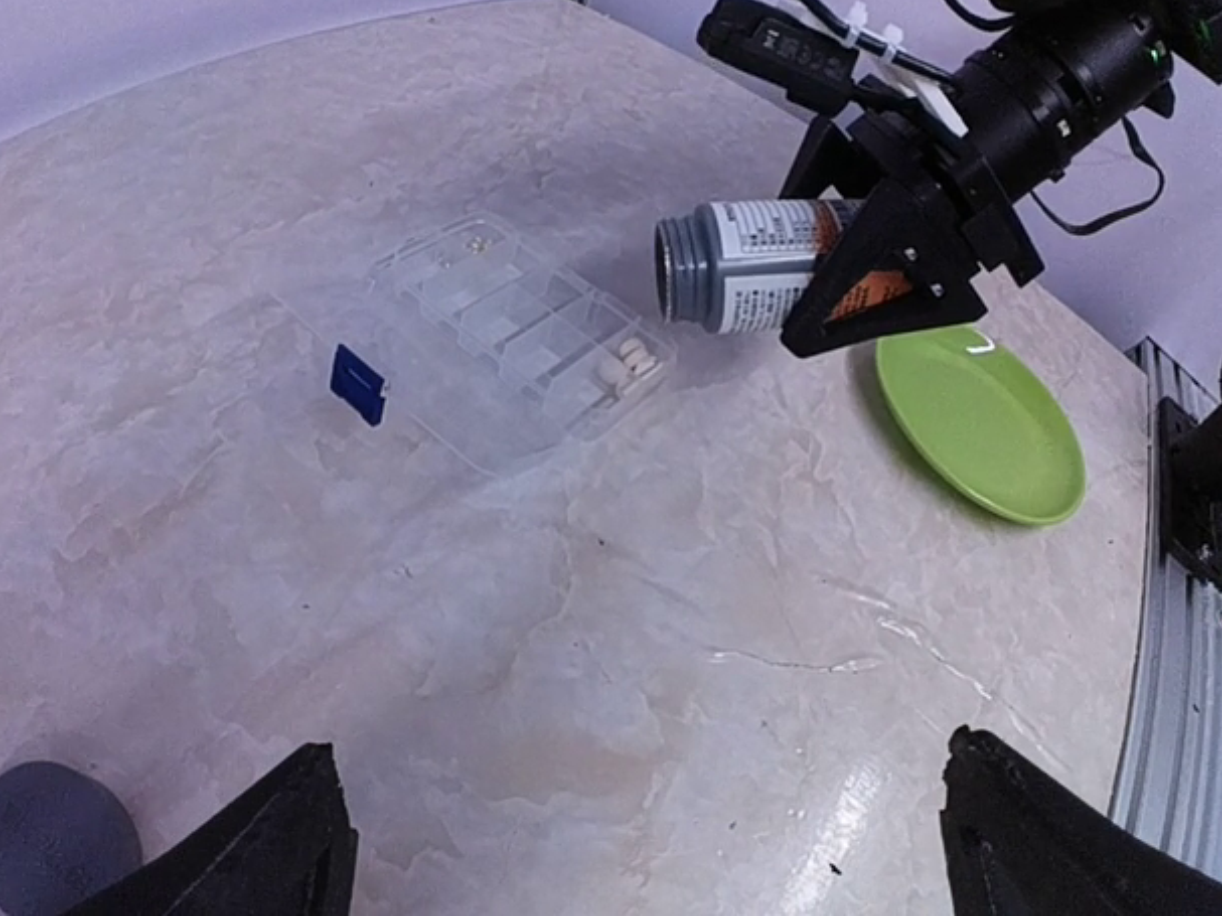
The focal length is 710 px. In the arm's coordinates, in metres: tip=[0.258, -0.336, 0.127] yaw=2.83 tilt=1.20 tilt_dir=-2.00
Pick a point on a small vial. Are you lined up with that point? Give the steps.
Small vial: at (735, 262)
Spot straight below the gripper: (526, 869)
Gap right in the picture ≈ 0.048 m
Gap up in the picture ≈ 0.191 m
Picture right, in the arm's axes = (cos(yaw), sin(yaw)) = (cos(2.83), sin(2.83)) = (-0.952, 0.307)
Picture up, in the arm's axes = (-sin(yaw), cos(yaw)) = (-0.307, -0.952)
Move = gap right * picture right + gap up * picture up = 0.048 * (-0.952, 0.307) + 0.191 * (-0.307, -0.952) = (-0.104, -0.167) m
New position = tip + move = (0.258, -0.336) + (-0.104, -0.167) = (0.154, -0.503) m
Length of the move = sqrt((-0.104)^2 + (-0.167)^2) = 0.197 m
Lined up (within 0.02 m)? 0.197 >= 0.02, so no
